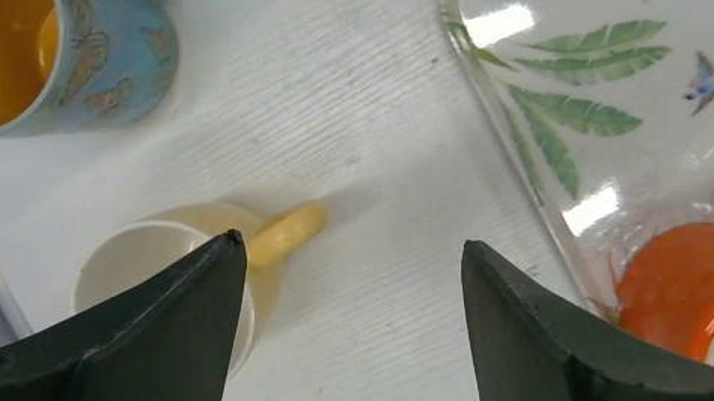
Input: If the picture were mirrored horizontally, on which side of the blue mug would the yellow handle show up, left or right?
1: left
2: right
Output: 1: left
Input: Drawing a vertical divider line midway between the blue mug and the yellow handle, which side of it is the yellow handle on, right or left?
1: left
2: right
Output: 2: right
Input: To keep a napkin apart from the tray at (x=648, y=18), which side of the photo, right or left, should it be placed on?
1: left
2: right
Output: 1: left
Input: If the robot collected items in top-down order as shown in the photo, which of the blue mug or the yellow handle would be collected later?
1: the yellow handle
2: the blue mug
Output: 1: the yellow handle
